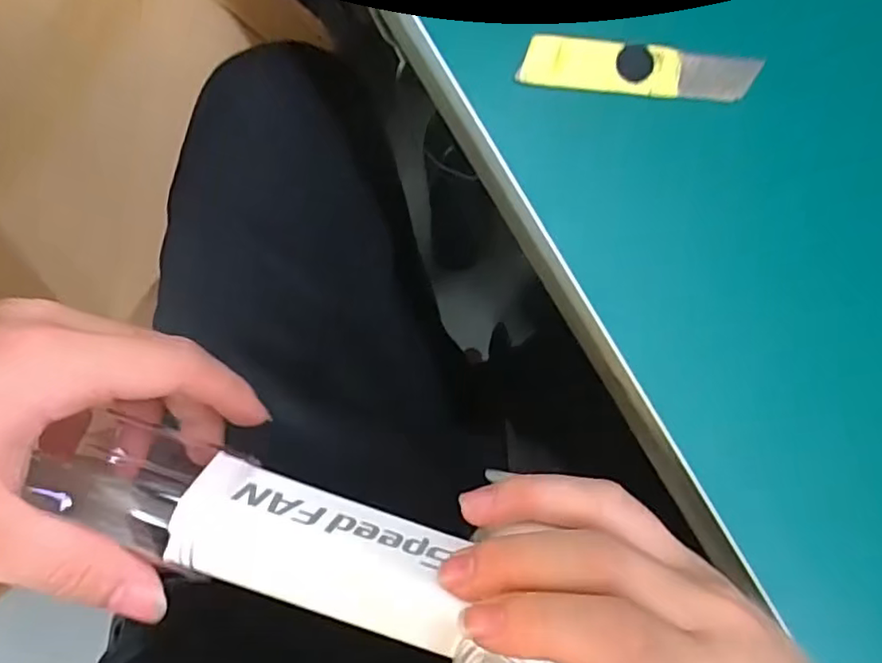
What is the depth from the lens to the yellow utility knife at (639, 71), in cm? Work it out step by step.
Opposite edges: (523, 59), (755, 81)
Real size parallel to the image plane: about 9.3 cm
Size in the image = sqrt((755 - 523)^2 + (81 - 59)^2) = 233 px
Focal length: about 620 px
Distance = focal length * real size / size in the image = 620 * 9.3 / 233 = 24.7 cm
